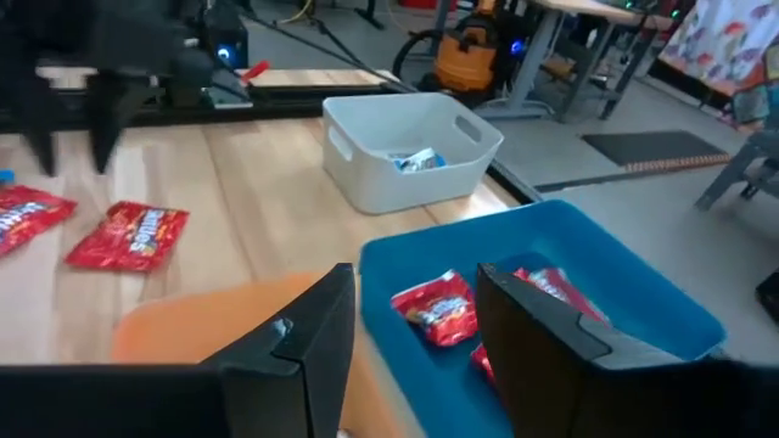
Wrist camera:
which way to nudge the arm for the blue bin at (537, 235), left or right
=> right
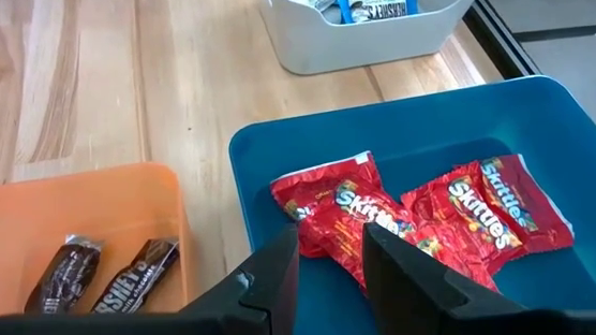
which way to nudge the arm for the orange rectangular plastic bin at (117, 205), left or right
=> left
